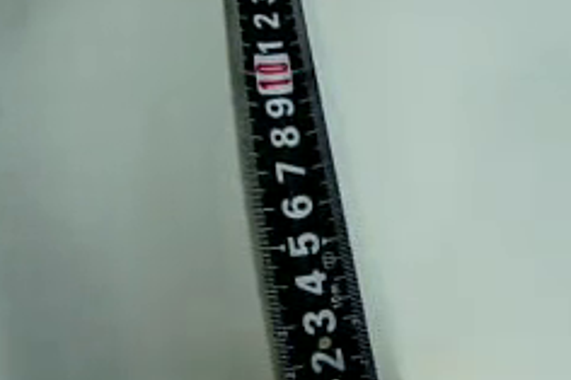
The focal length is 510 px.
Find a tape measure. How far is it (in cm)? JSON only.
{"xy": [323, 349], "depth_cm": 11.2}
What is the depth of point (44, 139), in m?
0.150
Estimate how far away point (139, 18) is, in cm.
16.5
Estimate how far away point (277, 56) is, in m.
0.141
